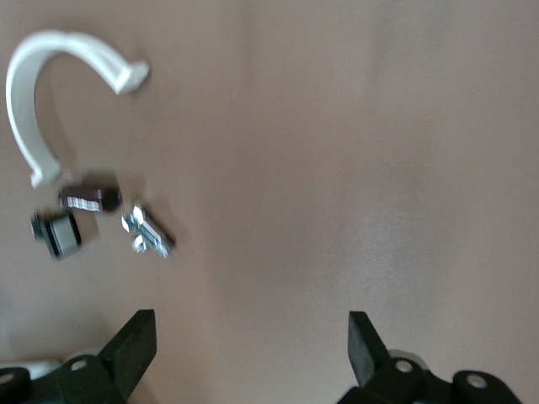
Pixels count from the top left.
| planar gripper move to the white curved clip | 25.0 cm left, 15.5 cm up |
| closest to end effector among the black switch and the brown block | the brown block |
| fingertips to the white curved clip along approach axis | 18.7 cm |
